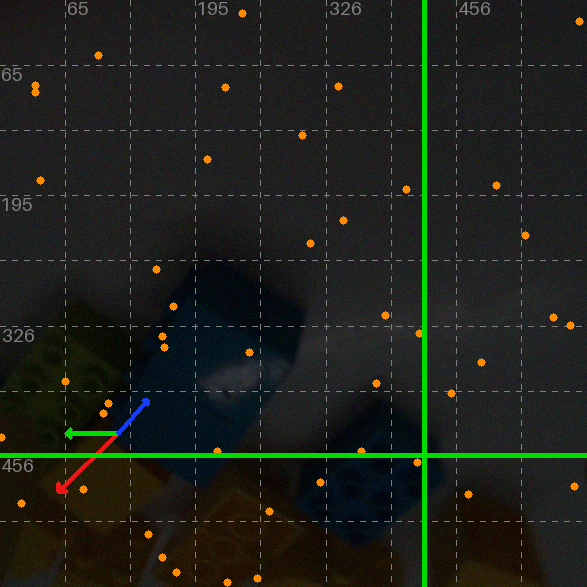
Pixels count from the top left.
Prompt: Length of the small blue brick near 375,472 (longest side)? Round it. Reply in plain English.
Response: 2 in end to end.

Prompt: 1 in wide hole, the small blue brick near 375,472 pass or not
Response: no

